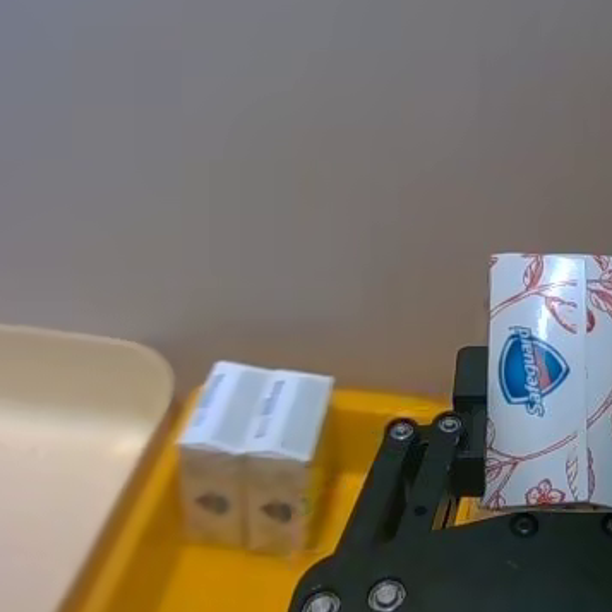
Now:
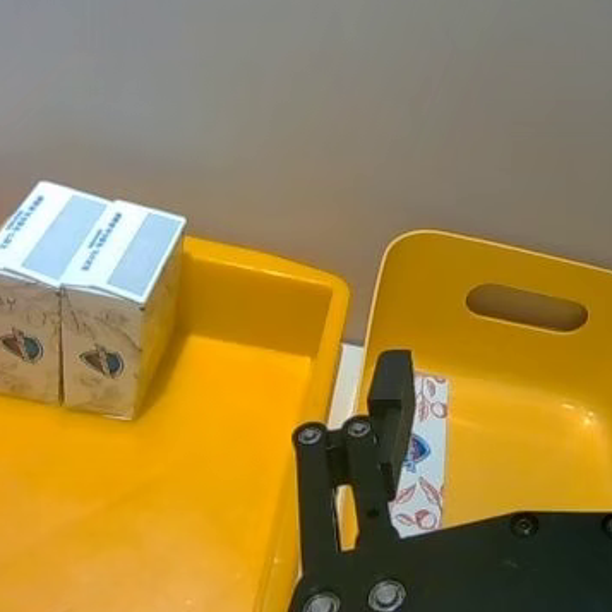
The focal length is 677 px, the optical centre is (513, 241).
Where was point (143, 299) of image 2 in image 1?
[306, 457]
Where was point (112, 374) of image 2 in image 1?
[285, 521]
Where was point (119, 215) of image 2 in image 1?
[281, 383]
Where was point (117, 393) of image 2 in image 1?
[289, 537]
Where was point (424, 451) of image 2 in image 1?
hidden
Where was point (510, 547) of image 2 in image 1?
on the gripper
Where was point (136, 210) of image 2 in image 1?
[293, 376]
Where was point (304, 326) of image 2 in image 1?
hidden
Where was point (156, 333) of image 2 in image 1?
[317, 480]
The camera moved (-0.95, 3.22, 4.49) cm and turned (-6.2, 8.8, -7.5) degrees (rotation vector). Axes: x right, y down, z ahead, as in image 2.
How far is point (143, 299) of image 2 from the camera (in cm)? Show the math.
Match in image 1: (306, 457)
Lens distortion: small
With the camera's turn undone = (306, 457) rotated by (6.2, -8.8, 7.5) degrees = (170, 353)
Parallax in y = 353 − 299 = 54 px
Pixels from centre = 353 − 241 = 112 px
Depth = (focal length × move down − pixels from centre × move ahead) ÷ parallax = (677 × 3.22 − 112 × 4.49) ÷ 54 = (2179.94 − 502.88) ÷ 54 = 1677.06 ÷ 54 = 31.1 cm
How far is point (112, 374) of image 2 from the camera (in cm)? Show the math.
Match in image 1: (285, 521)
Lens distortion: small
With the camera's turn undone = (285, 521) rotated by (6.2, -8.8, 7.5) degrees = (141, 415)
Parallax in y = 415 − 374 = 41 px
Pixels from centre = 415 − 241 = 174 px
Depth = (focal length × move down − pixels from centre × move ahead) ÷ parallax = (677 × 3.22 − 174 × 4.49) ÷ 41 = (2179.94 − 781.26) ÷ 41 = 1398.68 ÷ 41 = 34.1 cm
